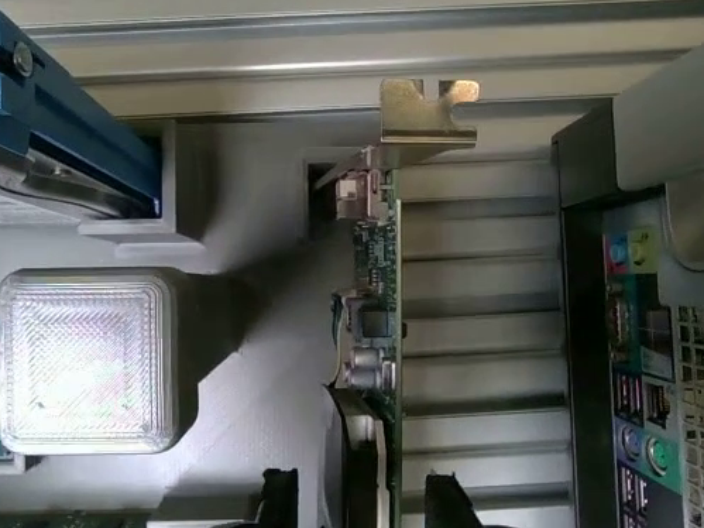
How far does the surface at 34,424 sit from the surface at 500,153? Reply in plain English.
The vector from the surface at 500,153 to the surface at 34,424 has a length of 204 millimeters.
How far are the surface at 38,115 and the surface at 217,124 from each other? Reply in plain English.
From the surface at 38,115 to the surface at 217,124 it is 120 millimeters.
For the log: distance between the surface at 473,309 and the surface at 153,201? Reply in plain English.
The distance from the surface at 473,309 to the surface at 153,201 is 133 millimeters.
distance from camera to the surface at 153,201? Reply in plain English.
The range from the camera to the surface at 153,201 is 183 millimeters.
